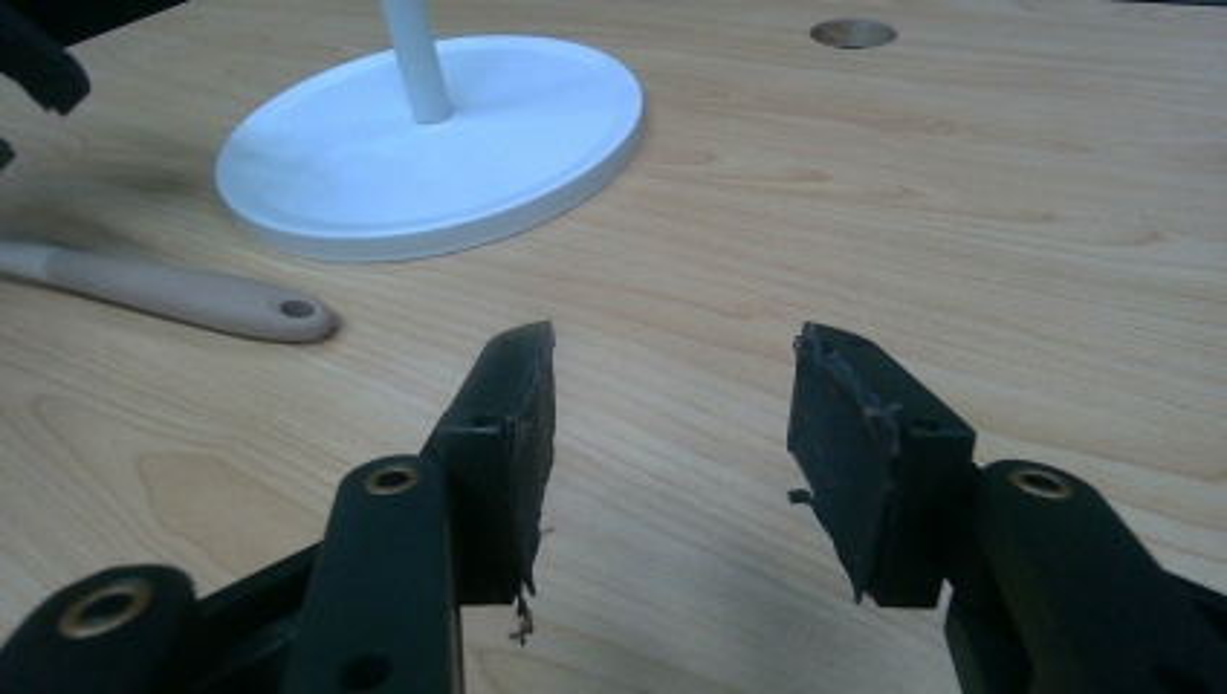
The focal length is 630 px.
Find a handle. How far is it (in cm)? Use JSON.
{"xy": [253, 310], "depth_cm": 21.6}
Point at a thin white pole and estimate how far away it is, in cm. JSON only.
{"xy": [432, 102], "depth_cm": 30.6}
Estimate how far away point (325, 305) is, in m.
0.221
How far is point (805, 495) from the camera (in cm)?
16.3
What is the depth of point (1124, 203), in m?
0.240
